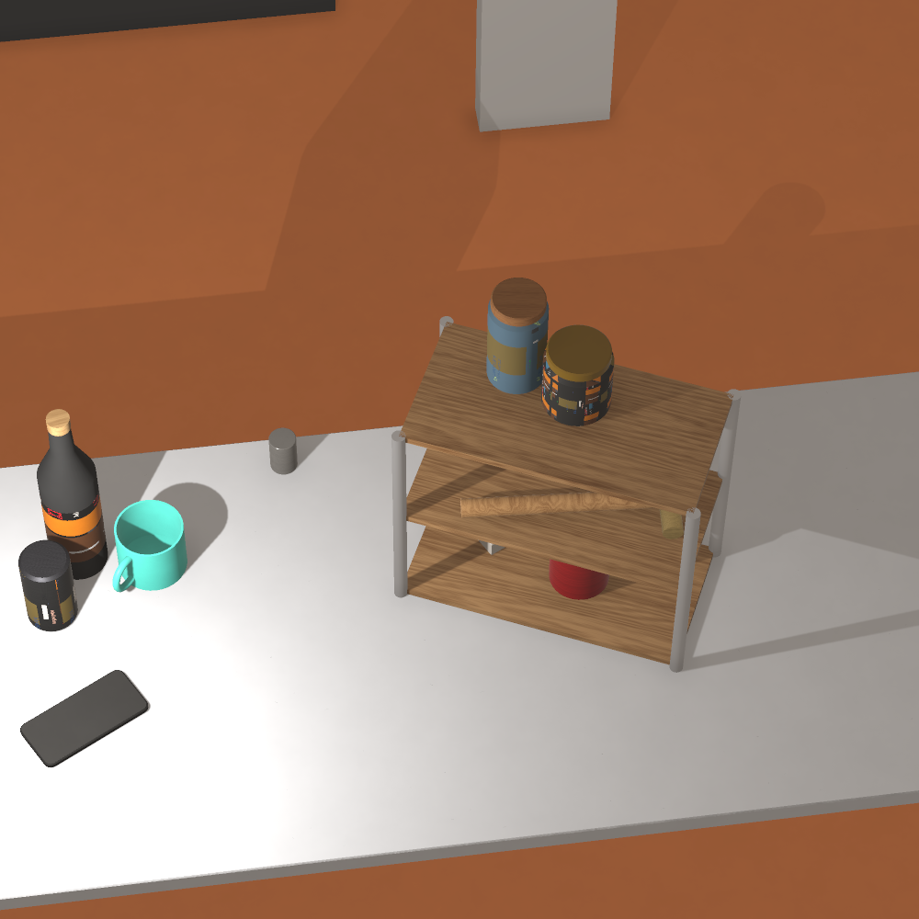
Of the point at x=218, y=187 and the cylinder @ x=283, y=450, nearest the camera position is the cylinder @ x=283, y=450.
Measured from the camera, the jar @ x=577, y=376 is 3.8 metres away.
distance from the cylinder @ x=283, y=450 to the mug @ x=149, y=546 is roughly 0.2 metres
